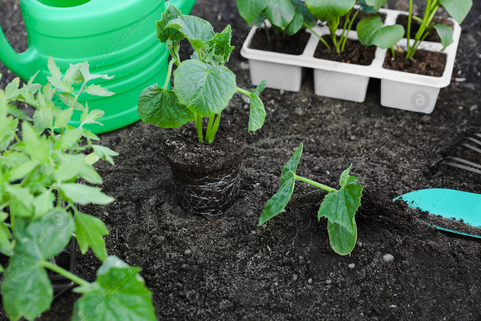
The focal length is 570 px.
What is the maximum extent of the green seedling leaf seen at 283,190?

60 millimeters

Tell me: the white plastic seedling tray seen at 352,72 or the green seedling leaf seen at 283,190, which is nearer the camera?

The green seedling leaf

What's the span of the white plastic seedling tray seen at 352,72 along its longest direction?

180 millimeters

